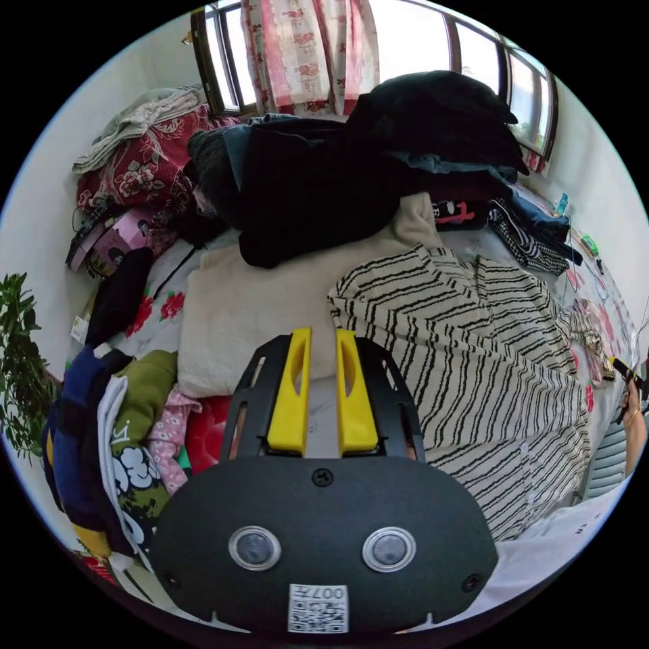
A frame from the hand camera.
- If I'm looking through this camera, how far away is point (176, 247), in cm? Number only.
= 59.9
- Between point (279, 357) and point (176, 247), what's the distance, in cm? Number only.
= 86.3
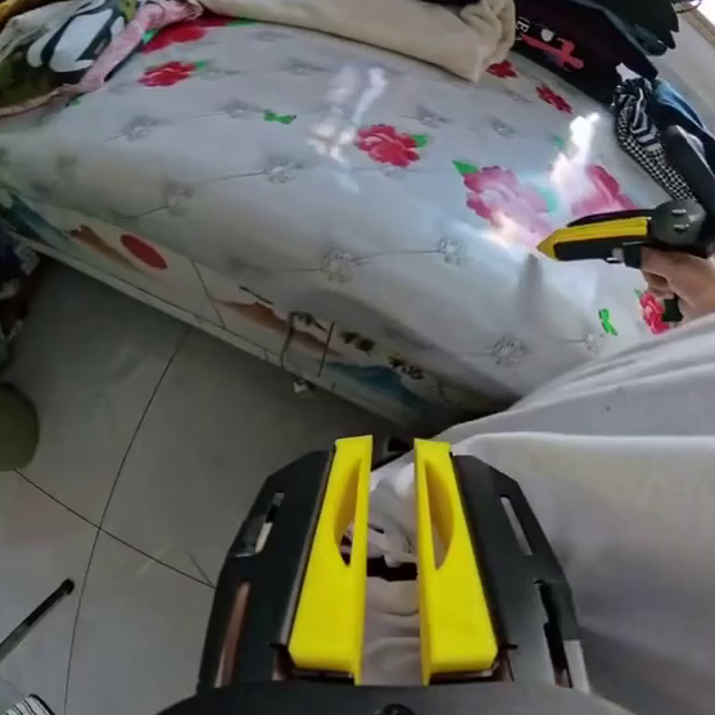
- If I'm looking through this camera, how far away is point (292, 263), in cm? Number only.
= 34.8
- Between point (225, 215) and point (511, 657), what's the distance, in cm? Number only.
= 38.0
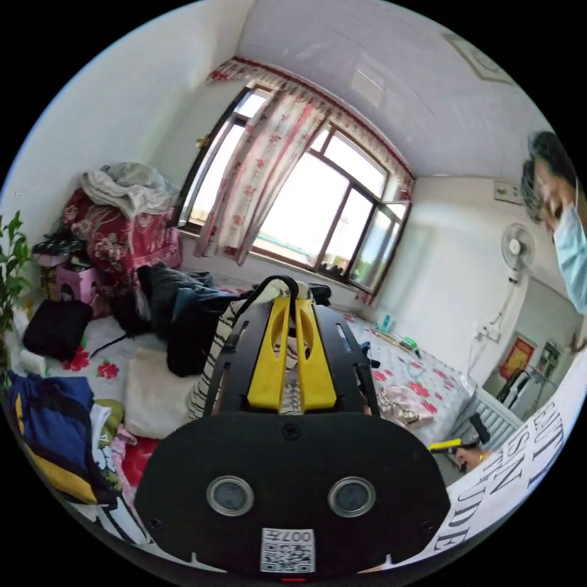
- If I'm looking through this camera, how far away is point (360, 166), in cm? Number only.
= 233.0
- Between point (267, 162) and point (360, 166), what's the distance, in cm? Number only.
= 174.3
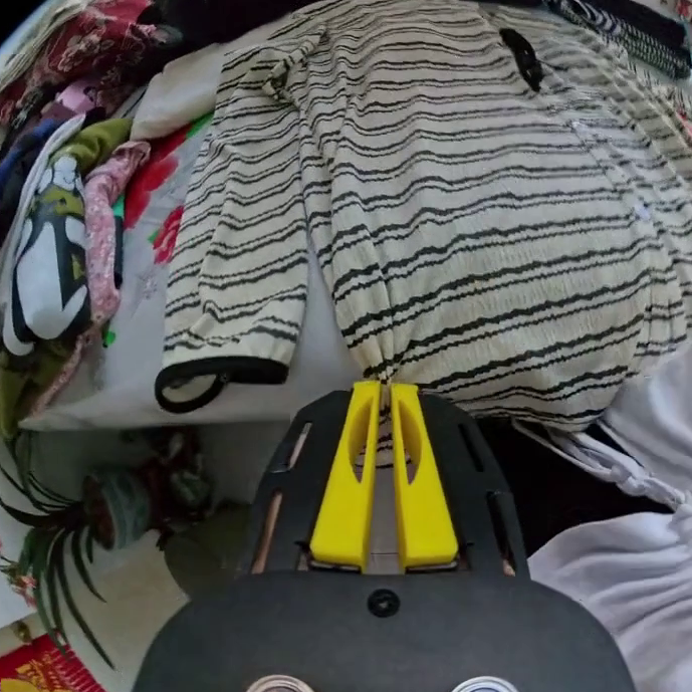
- If I'm looking through this camera, how far away is point (177, 371), in cm? Number only.
= 18.1
- Between point (430, 172) and point (160, 495), what's the distance, in cm? Number only.
= 144.3
